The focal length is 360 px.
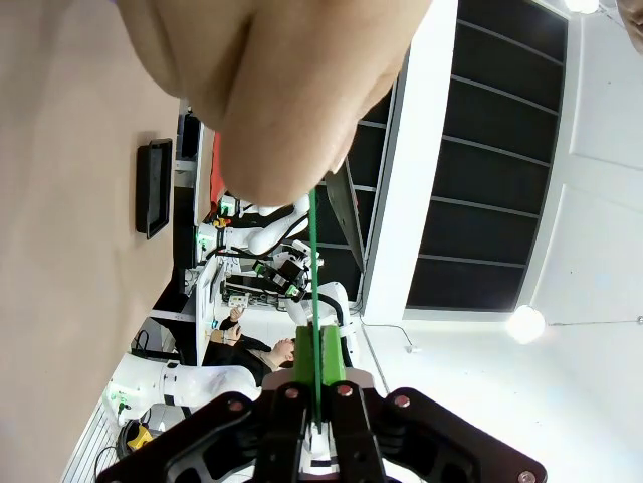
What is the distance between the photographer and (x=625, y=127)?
127.94 inches

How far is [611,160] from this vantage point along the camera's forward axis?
3567mm

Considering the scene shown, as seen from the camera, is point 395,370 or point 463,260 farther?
point 463,260

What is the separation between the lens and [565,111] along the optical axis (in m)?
4.391

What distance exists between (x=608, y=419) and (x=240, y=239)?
4.824m

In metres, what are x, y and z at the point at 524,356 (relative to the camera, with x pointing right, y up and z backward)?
(2.976, -1.598, -4.575)

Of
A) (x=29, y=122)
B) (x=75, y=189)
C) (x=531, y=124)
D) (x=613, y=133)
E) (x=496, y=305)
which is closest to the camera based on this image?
(x=29, y=122)

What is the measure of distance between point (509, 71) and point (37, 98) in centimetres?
545.0

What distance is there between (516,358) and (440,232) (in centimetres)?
217.6

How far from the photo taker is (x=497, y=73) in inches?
166.91

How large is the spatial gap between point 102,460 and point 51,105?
0.853 meters

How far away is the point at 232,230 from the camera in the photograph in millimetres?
1943

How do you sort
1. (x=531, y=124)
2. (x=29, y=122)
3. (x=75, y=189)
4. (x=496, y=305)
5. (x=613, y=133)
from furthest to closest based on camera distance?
(x=496, y=305) → (x=531, y=124) → (x=613, y=133) → (x=75, y=189) → (x=29, y=122)

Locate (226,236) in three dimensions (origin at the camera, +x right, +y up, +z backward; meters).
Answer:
(-0.510, 0.054, -1.925)

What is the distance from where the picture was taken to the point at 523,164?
15.643 ft

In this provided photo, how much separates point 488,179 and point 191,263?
14.537 ft

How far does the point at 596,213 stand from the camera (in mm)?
3900

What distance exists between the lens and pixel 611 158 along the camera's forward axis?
356.8 centimetres

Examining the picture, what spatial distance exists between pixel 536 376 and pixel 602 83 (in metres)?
4.152

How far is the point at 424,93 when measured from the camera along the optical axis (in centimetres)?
412.4

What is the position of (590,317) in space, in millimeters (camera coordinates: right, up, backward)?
(3660, -956, -3929)

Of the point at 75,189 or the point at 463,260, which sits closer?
the point at 75,189

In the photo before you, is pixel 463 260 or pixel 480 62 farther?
pixel 463 260
